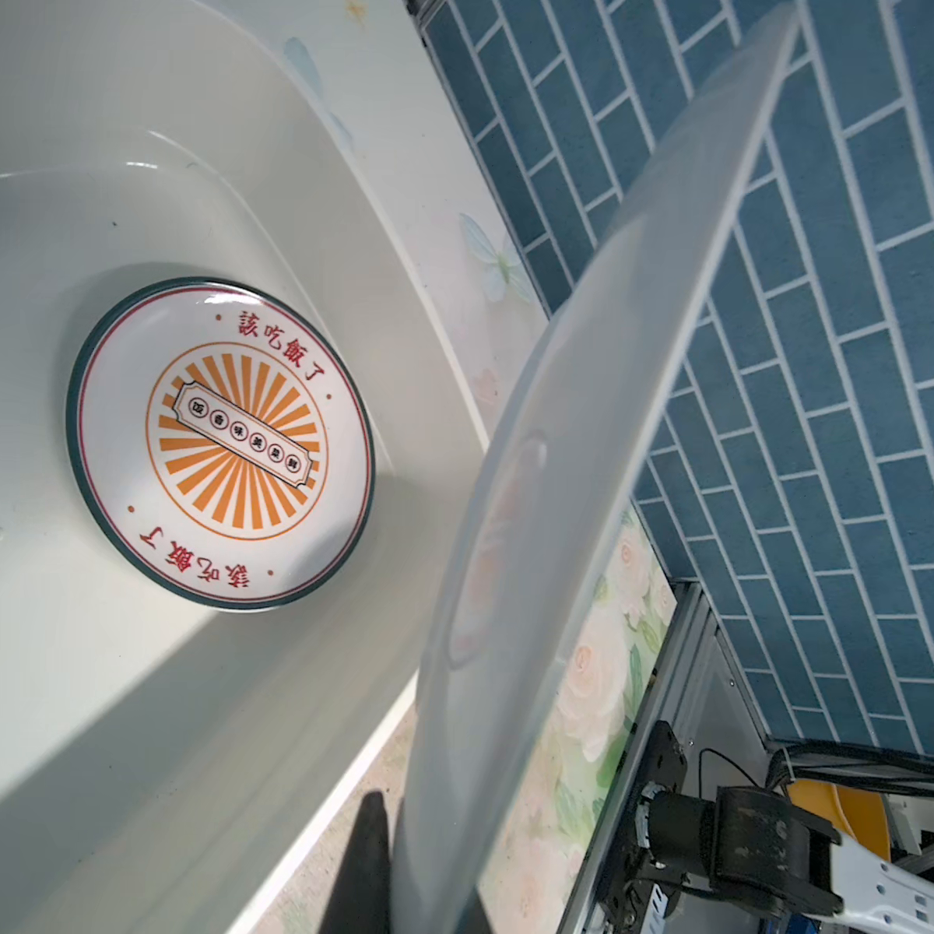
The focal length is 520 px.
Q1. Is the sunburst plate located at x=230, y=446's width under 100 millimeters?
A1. No

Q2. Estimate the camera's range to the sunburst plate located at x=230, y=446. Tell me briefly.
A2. The camera is separated from the sunburst plate located at x=230, y=446 by 309 millimeters.

